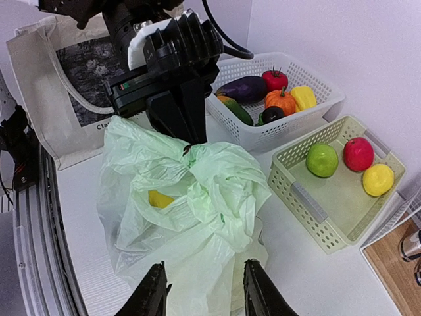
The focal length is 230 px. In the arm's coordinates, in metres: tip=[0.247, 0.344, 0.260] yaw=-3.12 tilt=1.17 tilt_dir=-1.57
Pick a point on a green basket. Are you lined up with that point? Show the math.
Green basket: pixel (309, 204)
Spot straight below the gripper: (199, 306)
Offset right in the picture ≈ 0.173 m
Offset up in the picture ≈ 0.134 m
Picture right, in the arm's axes = (cos(yaw), sin(yaw)) = (cos(-3.12), sin(-3.12)) = (-1.000, -0.022)
Picture up, in the arm's axes = (-sin(yaw), cos(yaw)) = (0.022, -1.000)
Move = offset right · picture right + offset up · picture up = 0.173 · (-1.000, -0.022) + 0.134 · (0.022, -1.000) = (-0.170, -0.138) m
Goal = tip + move = (0.247, 0.344) + (-0.170, -0.138) = (0.077, 0.206) m
Distance to move = √((-0.170)² + (-0.138)²) = 0.219 m
Lined up (within 0.02 m)? 0.219 ≥ 0.02, so no
